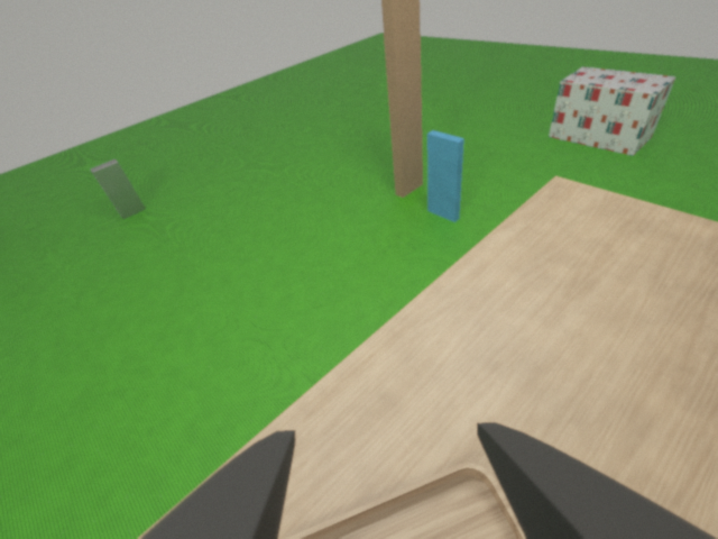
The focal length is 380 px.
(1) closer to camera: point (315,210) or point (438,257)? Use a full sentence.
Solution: Comparing point (315,210) with point (438,257), the nearer to the camera is point (438,257).
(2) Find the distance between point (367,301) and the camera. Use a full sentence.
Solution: Measured from the camera, point (367,301) is 1.68 m away.
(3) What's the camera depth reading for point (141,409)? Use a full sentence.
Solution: The camera sees point (141,409) at a depth of 1.42 m.
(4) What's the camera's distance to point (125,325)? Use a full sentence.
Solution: The distance between the lens and point (125,325) is 1.77 m.
